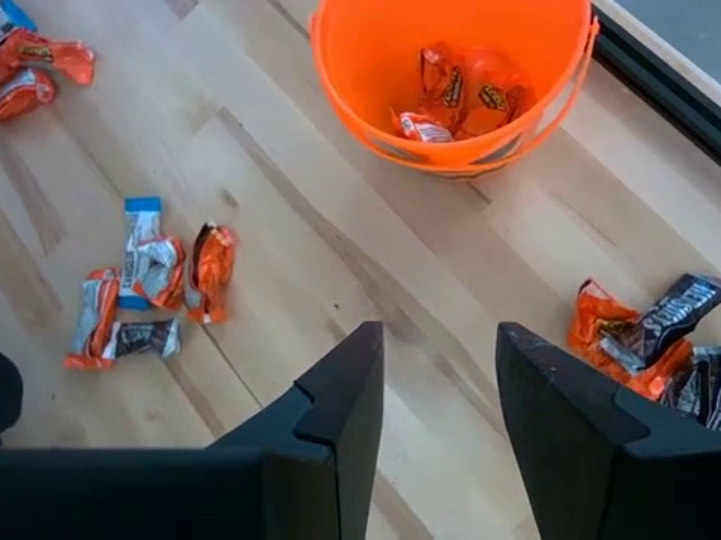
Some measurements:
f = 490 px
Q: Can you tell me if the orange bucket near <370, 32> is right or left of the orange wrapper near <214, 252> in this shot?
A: right
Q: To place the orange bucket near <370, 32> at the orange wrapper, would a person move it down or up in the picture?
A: down
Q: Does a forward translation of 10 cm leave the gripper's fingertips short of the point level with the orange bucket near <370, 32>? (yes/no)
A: Yes.
